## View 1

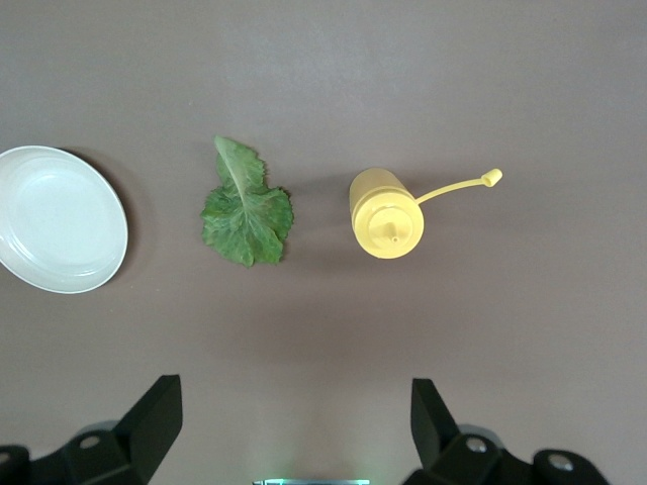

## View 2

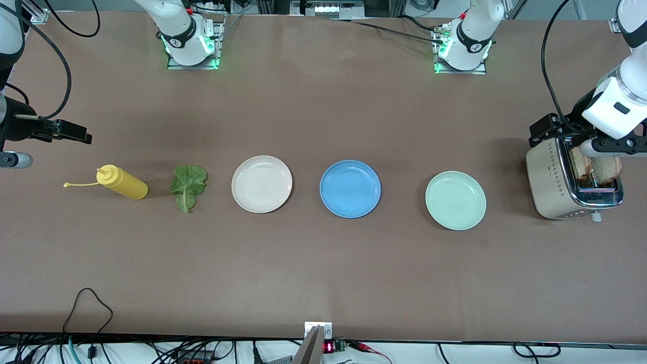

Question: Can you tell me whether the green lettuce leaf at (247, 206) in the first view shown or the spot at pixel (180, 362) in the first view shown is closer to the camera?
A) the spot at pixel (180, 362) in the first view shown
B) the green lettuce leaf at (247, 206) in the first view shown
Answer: B

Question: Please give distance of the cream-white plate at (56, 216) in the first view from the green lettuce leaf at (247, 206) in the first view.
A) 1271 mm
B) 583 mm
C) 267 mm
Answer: C

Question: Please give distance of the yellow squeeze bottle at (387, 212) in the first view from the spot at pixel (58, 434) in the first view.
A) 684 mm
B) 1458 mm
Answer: A

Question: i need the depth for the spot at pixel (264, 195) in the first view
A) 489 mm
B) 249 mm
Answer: A

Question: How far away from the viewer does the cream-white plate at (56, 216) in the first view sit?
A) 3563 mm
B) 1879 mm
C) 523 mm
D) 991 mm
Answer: C

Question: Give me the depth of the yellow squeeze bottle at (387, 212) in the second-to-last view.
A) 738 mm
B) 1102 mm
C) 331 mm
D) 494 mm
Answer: C

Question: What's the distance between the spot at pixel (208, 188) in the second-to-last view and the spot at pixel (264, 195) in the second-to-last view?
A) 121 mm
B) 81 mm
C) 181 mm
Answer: B

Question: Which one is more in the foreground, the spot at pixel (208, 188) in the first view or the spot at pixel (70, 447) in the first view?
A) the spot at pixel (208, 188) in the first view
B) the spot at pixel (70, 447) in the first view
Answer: B

